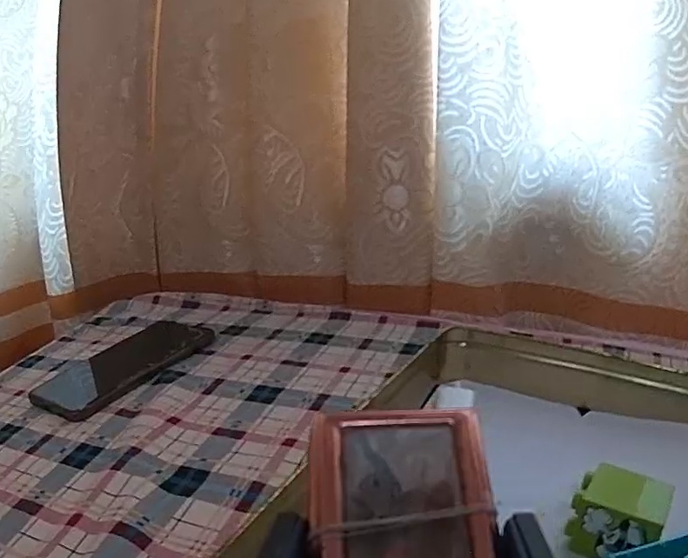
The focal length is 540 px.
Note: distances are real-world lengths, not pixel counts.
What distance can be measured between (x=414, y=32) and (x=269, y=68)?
14.4 centimetres

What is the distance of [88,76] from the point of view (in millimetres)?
512

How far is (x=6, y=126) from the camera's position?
1.914ft

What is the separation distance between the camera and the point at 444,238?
1.590 ft

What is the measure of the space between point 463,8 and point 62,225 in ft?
1.57

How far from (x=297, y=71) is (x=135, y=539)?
42.0 centimetres

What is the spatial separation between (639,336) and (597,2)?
319mm

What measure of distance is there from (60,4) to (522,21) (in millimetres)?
480

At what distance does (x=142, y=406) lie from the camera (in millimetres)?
344

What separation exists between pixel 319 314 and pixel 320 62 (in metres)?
0.24

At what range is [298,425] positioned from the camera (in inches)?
12.64

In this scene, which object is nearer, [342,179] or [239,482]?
[239,482]

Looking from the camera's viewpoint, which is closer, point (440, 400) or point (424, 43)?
point (440, 400)

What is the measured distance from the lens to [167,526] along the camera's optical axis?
0.23 m

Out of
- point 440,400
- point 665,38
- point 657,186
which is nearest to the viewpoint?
point 440,400

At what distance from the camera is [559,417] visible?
302 mm

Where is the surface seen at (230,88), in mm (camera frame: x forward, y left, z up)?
(510, 117, 197)

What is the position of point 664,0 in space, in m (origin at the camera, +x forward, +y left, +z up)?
(0.354, -0.258, 0.260)

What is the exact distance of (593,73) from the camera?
1.347 ft

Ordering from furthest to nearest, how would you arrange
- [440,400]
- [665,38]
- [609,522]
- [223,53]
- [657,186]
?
[223,53]
[657,186]
[665,38]
[440,400]
[609,522]

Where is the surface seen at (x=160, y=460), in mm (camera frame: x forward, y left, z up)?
(282, 108, -99)

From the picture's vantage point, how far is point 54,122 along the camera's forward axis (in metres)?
0.53
